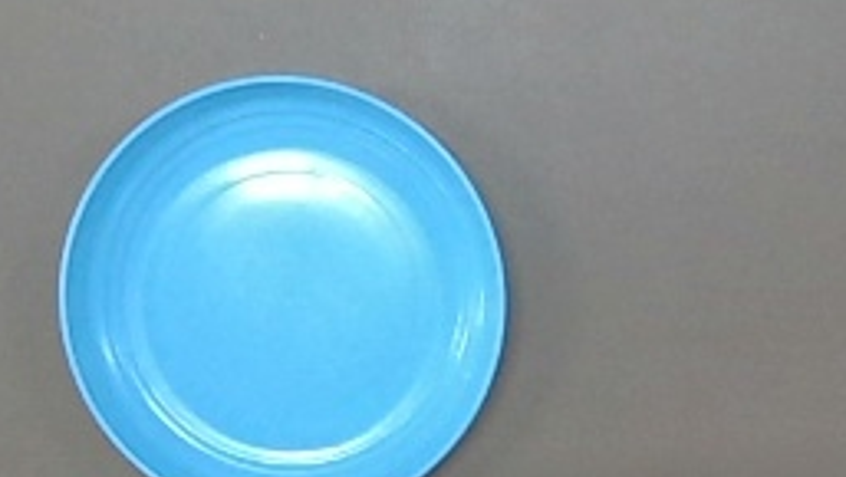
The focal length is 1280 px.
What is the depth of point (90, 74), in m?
0.577
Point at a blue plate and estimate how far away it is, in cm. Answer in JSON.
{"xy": [281, 281], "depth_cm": 57.9}
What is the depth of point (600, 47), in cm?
56.8
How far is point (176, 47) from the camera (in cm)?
57.5
